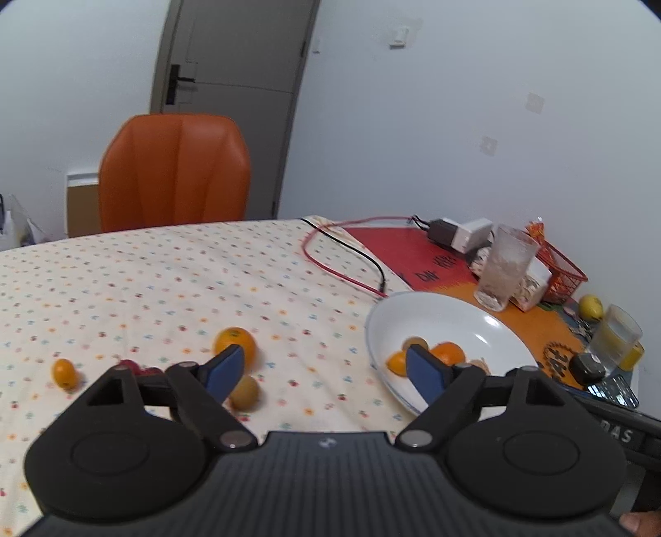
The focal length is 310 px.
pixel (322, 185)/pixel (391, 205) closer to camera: Pixel (391, 205).
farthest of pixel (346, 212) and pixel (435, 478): Pixel (346, 212).
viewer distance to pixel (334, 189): 58.6 in.
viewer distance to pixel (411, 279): 19.3 in.
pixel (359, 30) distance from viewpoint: 45.1 in.
